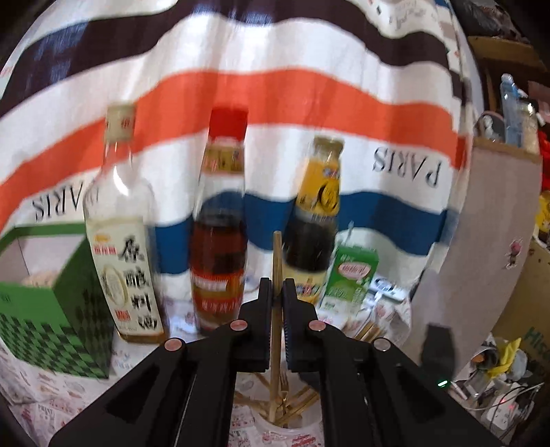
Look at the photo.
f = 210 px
Query: What depth would a depth sensor at the camera report for the surface at x=187, y=151 (inches)? Reply in plain English.
Result: 6.7 inches.
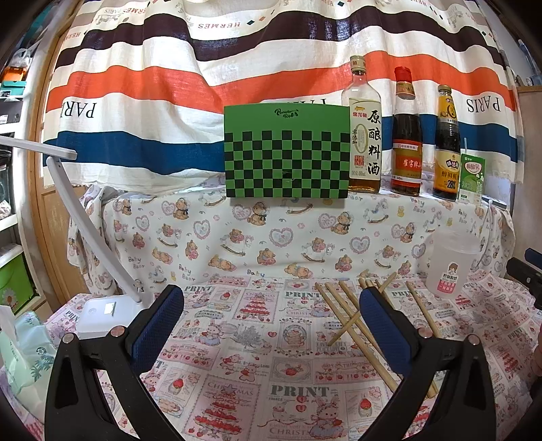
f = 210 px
Query: What depth would a depth sensor at the camera report for the surface at x=378, y=364 (inches)? Reply in plain English.
Result: 6.4 inches.
